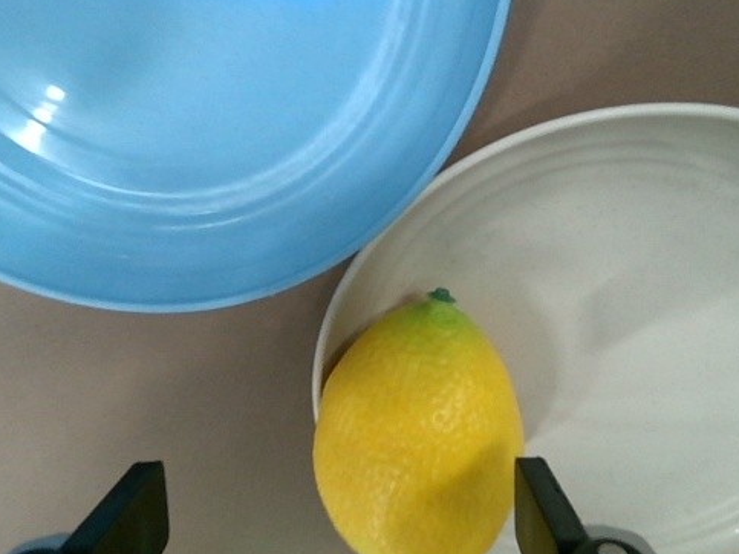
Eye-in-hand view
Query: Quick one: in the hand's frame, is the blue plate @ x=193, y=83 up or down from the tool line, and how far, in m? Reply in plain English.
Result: For the arm to point straight at the blue plate @ x=193, y=83, its up/down shift in the end effector's frame is 0.106 m up.
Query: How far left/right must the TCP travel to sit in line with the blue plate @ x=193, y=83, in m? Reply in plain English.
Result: The sideways correction needed to align the end effector with the blue plate @ x=193, y=83 is 0.042 m left.
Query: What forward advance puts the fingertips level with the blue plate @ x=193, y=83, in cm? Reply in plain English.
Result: For the fingertips to be even with the blue plate @ x=193, y=83, the arm must advance 1.4 cm.
